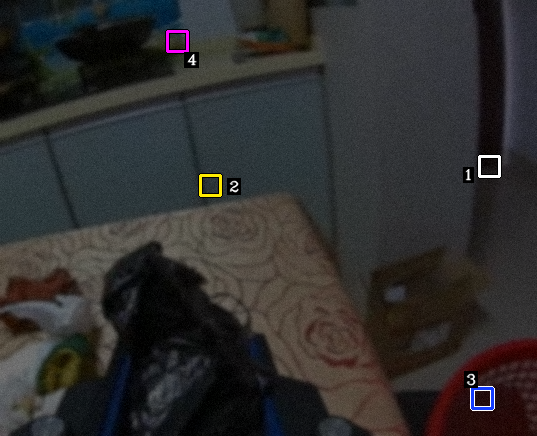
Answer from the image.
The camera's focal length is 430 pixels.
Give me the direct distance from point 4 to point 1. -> My estimate is 177.9 cm.
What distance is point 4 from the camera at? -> Looks like 144.5 cm.
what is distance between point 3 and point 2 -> Close to 93.8 cm.
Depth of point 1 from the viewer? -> That's 219.6 cm.
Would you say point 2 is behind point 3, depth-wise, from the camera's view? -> yes
